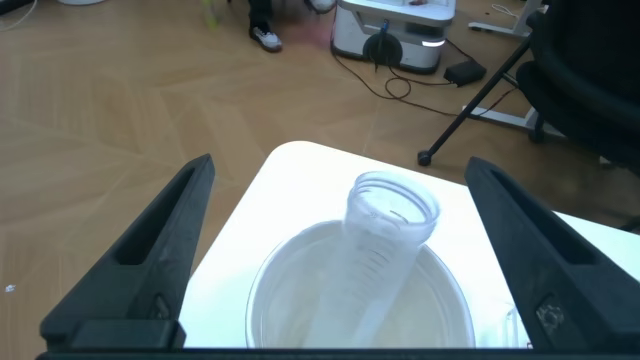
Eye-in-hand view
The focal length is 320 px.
Input: Which object lies further away from the lens, the surface at (419,31) or the surface at (50,291)?
Output: The surface at (419,31).
Input: Which is closer to where the photo was taken from, the surface at (101,175) or the surface at (460,91)?
Output: The surface at (101,175).
Input: Tell me how far into the scene the surface at (27,227) sits, measured from the camera. A rough figure will do.
Output: About 101 cm.
